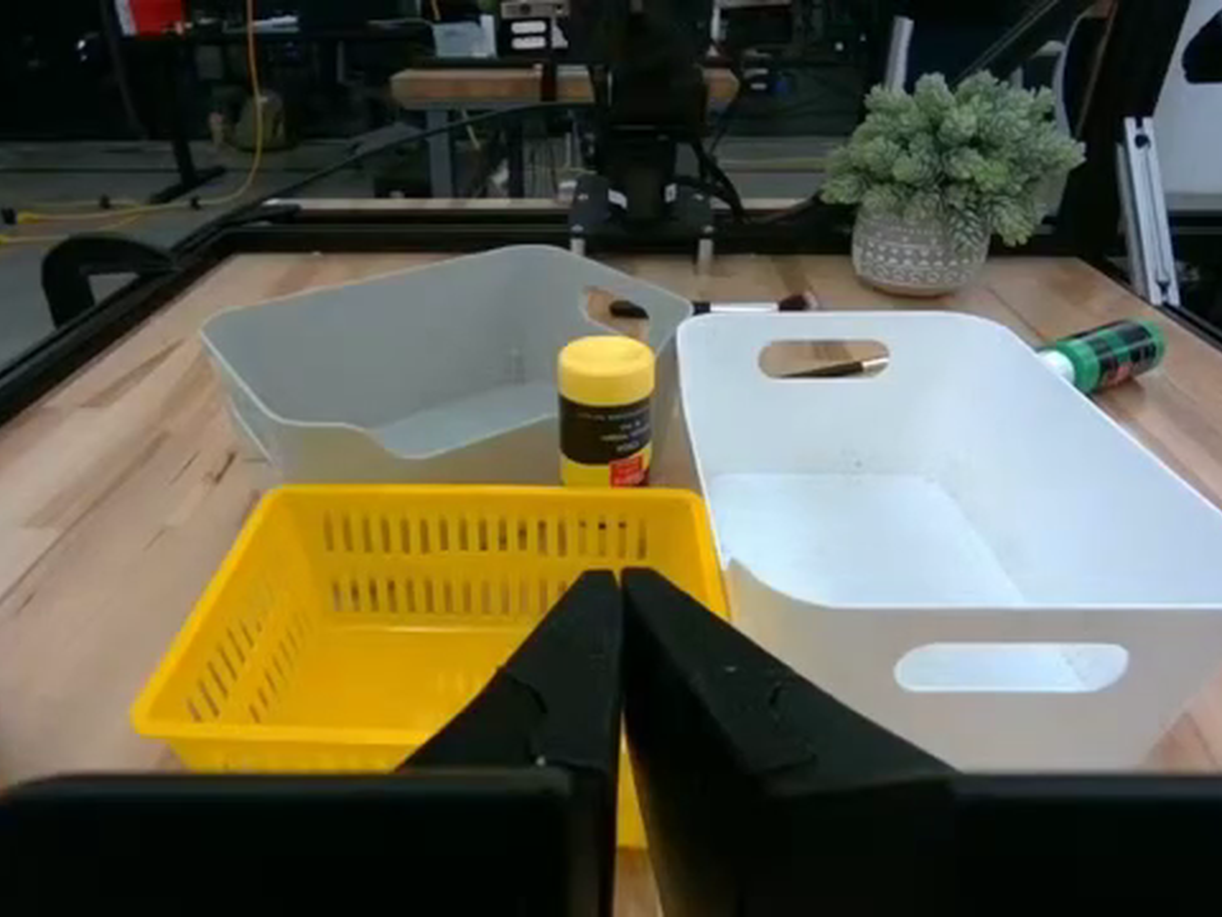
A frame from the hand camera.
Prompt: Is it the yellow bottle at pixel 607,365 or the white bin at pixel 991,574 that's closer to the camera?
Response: the yellow bottle

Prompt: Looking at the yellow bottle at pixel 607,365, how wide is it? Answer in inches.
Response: around 1.2 inches

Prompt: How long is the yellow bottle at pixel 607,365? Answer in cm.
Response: around 5.2 centimeters

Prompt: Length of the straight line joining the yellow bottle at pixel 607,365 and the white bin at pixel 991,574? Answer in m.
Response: around 0.182 meters

